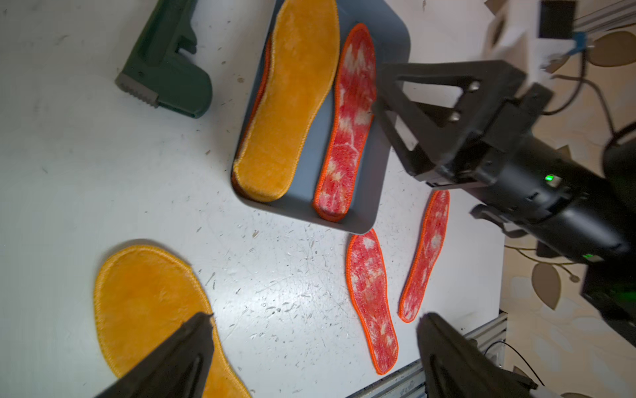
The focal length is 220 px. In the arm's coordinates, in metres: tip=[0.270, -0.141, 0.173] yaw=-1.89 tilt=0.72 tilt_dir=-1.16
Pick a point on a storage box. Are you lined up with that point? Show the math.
Storage box: pixel (396, 41)
Going straight down, the gripper lands at: (231, 248)
Offset right in the picture ≈ 0.215 m
Offset up in the picture ≈ 0.253 m
Picture right, in the arm's axes = (cos(yaw), sin(yaw)) = (cos(-1.89), sin(-1.89)) = (-0.314, -0.949)
Picture up, in the arm's axes = (-sin(yaw), cos(yaw)) = (0.949, -0.314)
Move = offset right × picture right + offset up × picture up = 0.215 × (-0.314, -0.949) + 0.253 × (0.949, -0.314) = (0.173, -0.283) m
Target = tip + move = (0.270, -0.141) + (0.173, -0.283) = (0.443, -0.424) m
Distance to move = √(0.173² + (-0.283)²) = 0.332 m
Lined up (within 0.02 m)? 0.332 ≥ 0.02, so no
